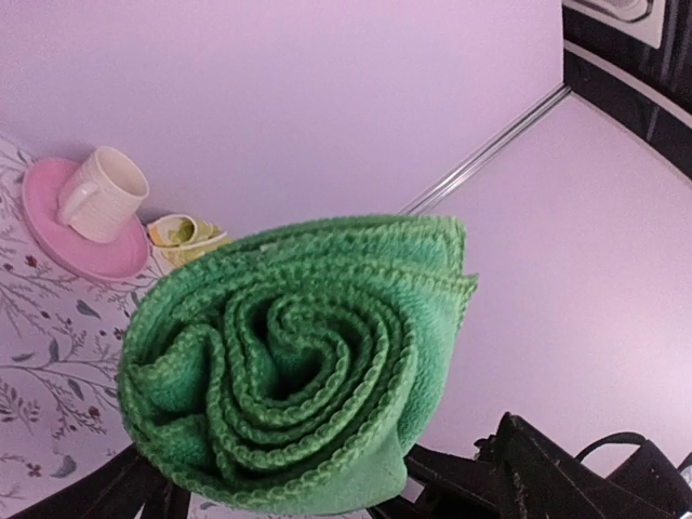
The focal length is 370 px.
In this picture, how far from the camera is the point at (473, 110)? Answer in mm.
735 mm
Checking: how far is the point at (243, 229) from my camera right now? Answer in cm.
67.9 cm
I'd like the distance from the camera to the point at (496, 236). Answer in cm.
77.1 cm
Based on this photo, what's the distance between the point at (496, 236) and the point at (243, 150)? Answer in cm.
55.7 cm
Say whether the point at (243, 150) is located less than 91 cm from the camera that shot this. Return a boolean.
true
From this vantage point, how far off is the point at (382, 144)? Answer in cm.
69.0 cm
